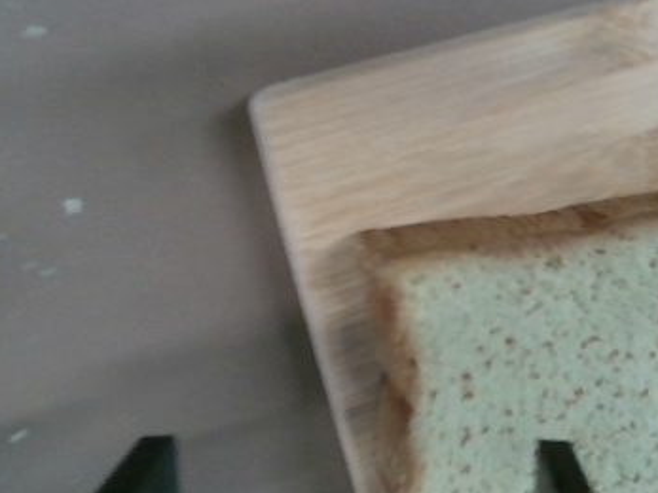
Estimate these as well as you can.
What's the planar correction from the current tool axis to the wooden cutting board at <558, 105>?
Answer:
right by 5.1 cm, up by 8.1 cm
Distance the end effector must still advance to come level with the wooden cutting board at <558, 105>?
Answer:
about 4.3 cm
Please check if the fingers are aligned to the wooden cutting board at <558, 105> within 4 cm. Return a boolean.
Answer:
false
